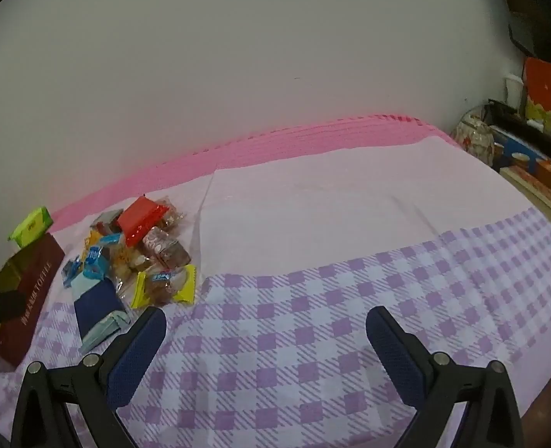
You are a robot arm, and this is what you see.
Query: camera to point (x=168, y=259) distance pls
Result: Maybe 21.1 centimeters.
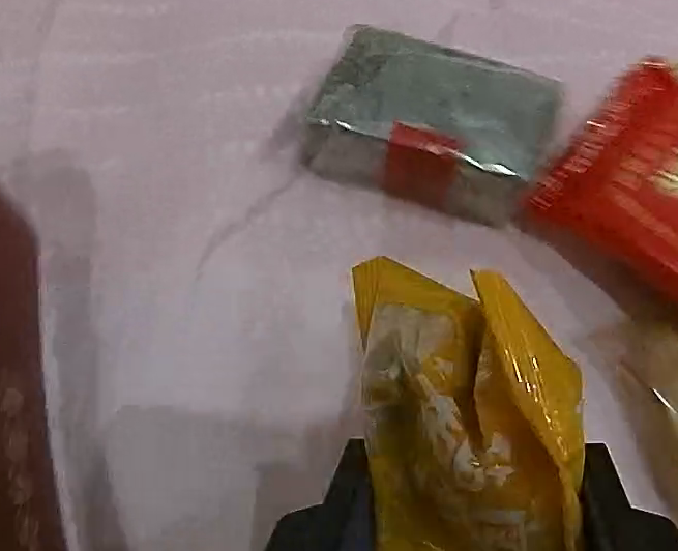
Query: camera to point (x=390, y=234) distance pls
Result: Maybe 16.9 centimeters.
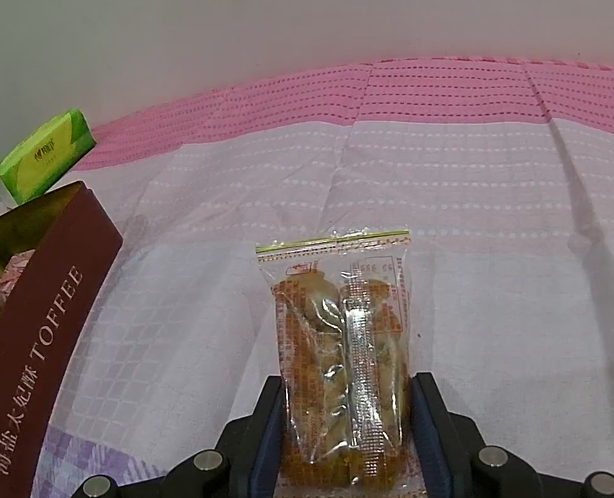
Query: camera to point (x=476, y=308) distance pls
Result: Maybe 13.5 centimeters.
